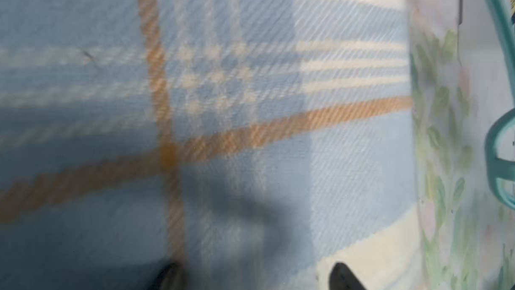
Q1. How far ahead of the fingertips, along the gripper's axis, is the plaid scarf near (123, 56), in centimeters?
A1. 1.3 centimeters

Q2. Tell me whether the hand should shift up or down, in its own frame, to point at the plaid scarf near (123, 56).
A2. up

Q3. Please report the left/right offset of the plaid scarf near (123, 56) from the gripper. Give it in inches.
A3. left 1.4 inches

